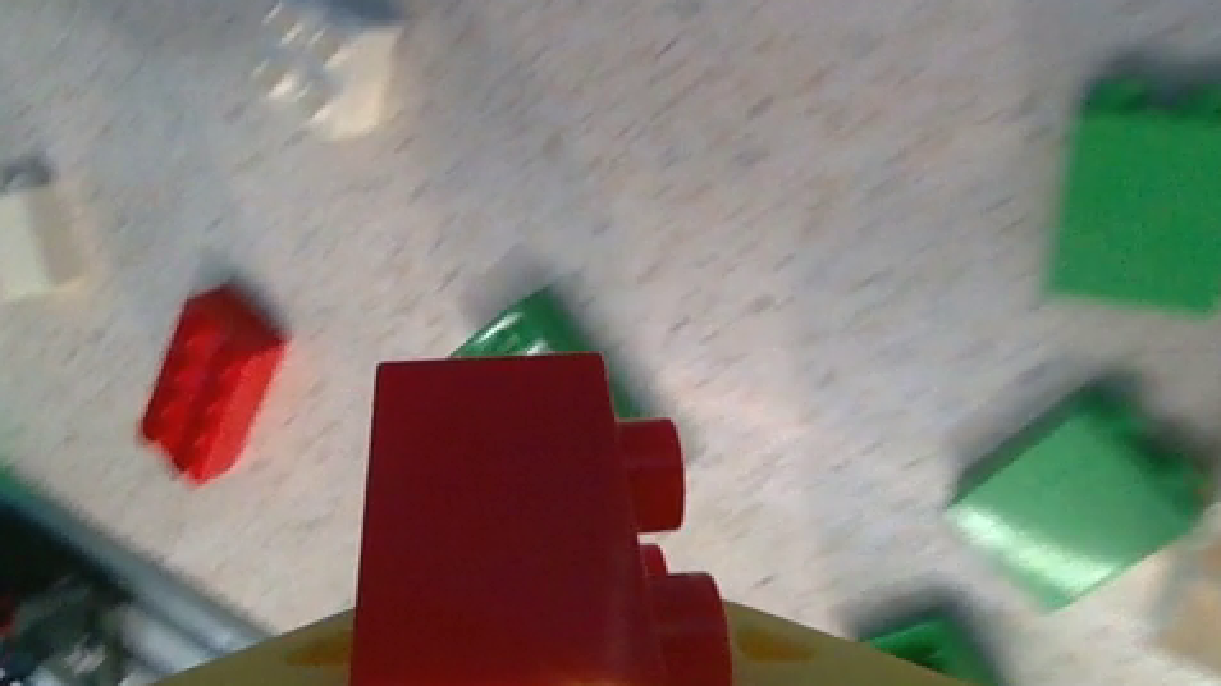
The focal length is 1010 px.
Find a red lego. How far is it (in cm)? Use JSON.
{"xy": [223, 357], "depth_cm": 32.1}
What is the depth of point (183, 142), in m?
0.33
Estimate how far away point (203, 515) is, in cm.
37.9
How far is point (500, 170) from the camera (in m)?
0.28
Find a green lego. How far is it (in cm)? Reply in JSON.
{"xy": [1155, 190], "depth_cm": 18.8}
